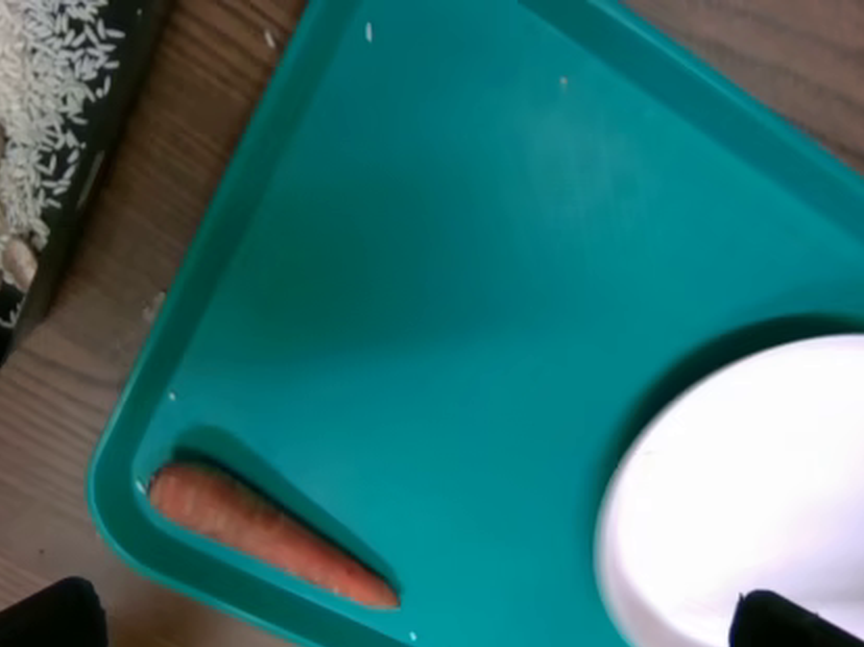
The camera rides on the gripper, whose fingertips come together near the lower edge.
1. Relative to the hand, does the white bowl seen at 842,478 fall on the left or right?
right
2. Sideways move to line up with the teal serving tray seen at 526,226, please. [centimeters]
right: 4.3 cm
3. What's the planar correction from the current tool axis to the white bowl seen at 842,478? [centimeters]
right: 19.9 cm and down: 11.0 cm
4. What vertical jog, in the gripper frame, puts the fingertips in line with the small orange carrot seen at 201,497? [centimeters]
down: 9.8 cm
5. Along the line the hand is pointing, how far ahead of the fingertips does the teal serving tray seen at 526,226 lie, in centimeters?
~20.0 cm
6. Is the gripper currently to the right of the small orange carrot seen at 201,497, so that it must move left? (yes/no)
yes
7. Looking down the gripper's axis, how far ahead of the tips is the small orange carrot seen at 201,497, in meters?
~0.161 m
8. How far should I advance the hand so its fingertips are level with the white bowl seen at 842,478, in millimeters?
~192 mm
